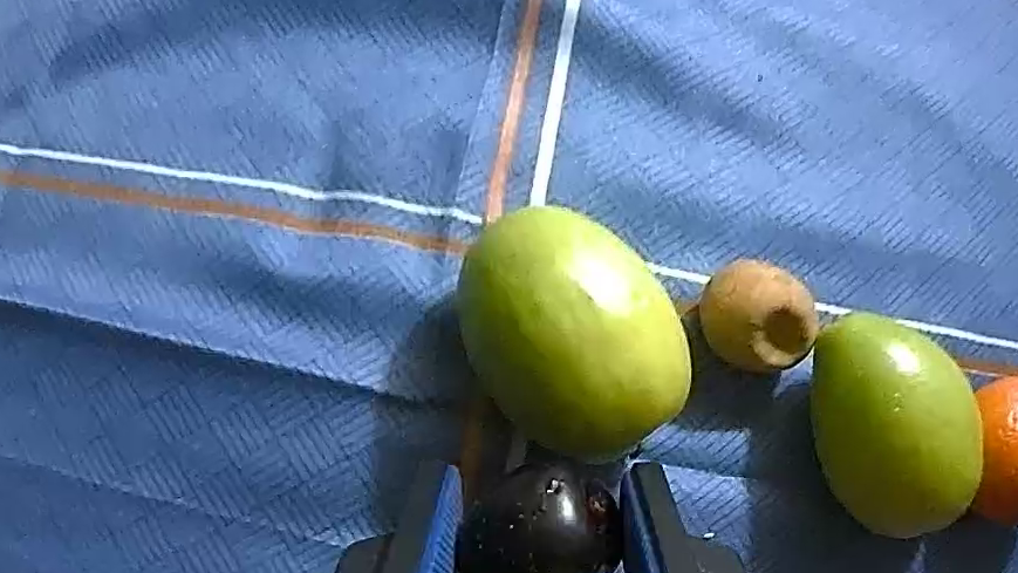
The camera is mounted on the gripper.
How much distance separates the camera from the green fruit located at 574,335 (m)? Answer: about 0.12 m
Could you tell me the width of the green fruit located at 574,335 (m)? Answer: about 0.04 m
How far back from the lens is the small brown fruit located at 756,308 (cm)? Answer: about 14 cm
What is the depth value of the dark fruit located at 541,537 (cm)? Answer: about 11 cm
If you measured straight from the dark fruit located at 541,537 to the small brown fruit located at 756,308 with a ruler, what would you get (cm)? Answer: about 6 cm
